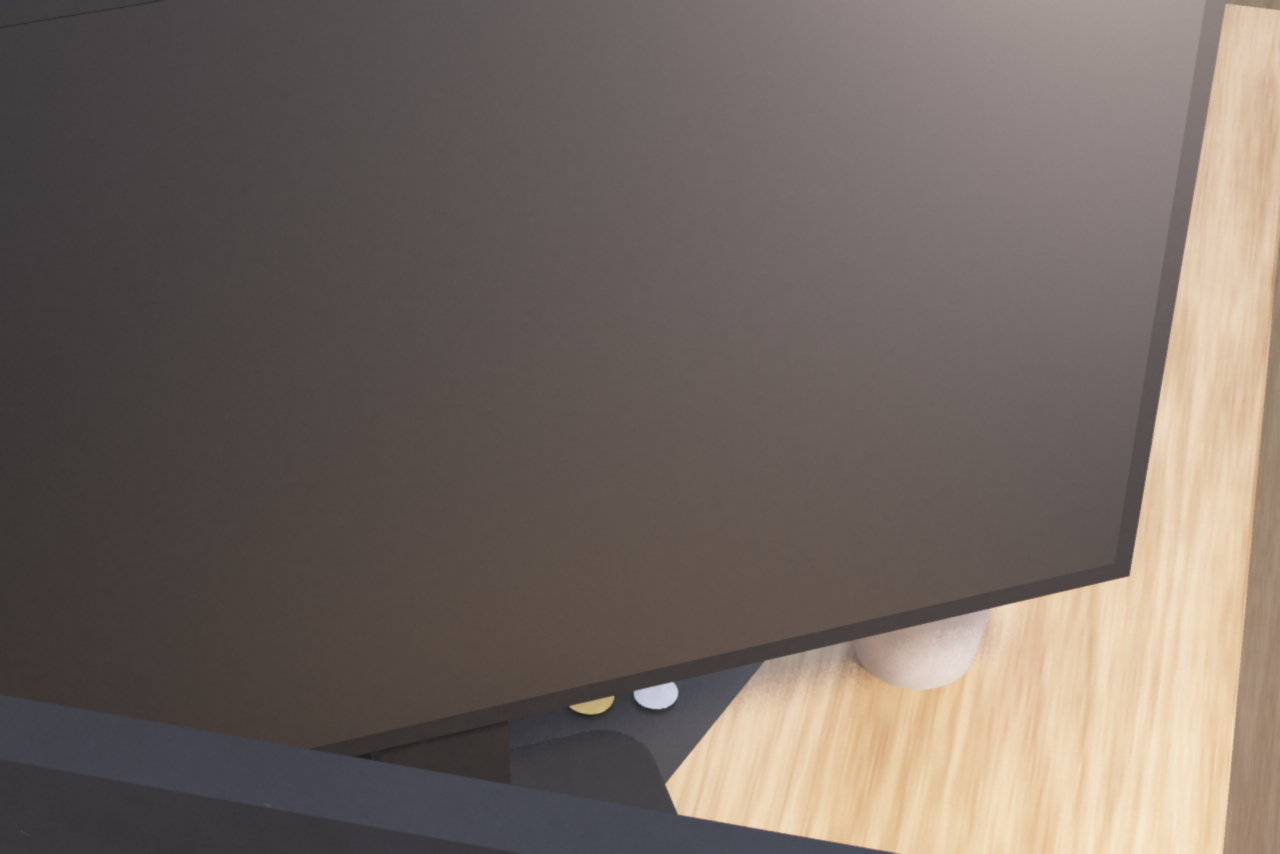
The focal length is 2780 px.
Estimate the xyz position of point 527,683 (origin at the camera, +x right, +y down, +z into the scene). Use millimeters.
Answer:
(-46, 105, 1141)

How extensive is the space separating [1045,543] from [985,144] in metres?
0.22

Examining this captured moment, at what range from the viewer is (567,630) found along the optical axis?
1128 millimetres

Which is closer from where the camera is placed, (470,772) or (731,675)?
(470,772)

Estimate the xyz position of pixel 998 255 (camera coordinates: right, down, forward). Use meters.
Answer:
(0.138, -0.066, 1.067)

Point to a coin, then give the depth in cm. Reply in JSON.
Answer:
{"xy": [657, 697], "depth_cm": 133.3}

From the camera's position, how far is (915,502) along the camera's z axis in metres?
1.14

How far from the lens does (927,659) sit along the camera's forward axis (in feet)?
4.34

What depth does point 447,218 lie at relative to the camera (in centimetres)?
97.3

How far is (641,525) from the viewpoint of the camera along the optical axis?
3.615 feet

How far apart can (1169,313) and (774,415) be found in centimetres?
16.9

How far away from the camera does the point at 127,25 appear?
884 millimetres

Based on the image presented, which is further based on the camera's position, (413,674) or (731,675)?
(731,675)

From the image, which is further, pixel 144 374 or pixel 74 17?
pixel 144 374

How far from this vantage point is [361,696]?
43.92 inches

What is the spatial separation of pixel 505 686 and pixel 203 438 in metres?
0.20

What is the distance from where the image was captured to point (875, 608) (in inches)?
46.36

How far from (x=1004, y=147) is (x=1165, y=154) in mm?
71
